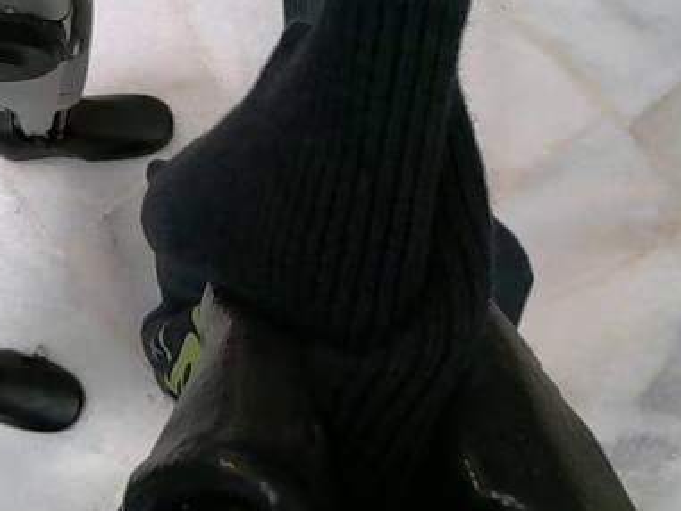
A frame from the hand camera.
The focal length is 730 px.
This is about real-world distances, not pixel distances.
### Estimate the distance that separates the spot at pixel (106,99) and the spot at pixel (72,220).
12.8 centimetres

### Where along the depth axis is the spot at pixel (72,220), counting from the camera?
69.8 centimetres

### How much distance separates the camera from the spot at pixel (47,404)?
66.0 centimetres

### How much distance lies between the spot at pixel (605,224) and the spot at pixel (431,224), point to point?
80.6 centimetres

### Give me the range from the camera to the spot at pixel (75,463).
68.3 centimetres

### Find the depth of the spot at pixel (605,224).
81.8 centimetres

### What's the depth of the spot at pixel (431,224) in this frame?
6.2 centimetres

